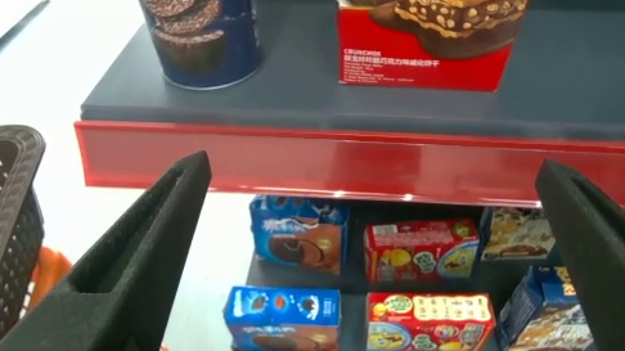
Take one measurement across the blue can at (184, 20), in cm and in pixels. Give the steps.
Actual size ≈ 6.0 cm
Edge pixels: (148, 25), (252, 12)
Size in pixels = sqrt((252 - 148)^2 + (25 - 12)^2) = 105 px
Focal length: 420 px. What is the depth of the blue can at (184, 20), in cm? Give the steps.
Depth = focal length * actual size / size in pixels = 420 * 6.0 / 105 = 24.0 cm
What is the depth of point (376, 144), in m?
0.241
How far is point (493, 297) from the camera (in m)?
0.591
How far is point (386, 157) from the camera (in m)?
0.244
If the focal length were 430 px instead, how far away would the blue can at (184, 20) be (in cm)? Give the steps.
Depth = focal length * actual size / size in pixels = 430 * 6.0 / 105 = 24.6 cm
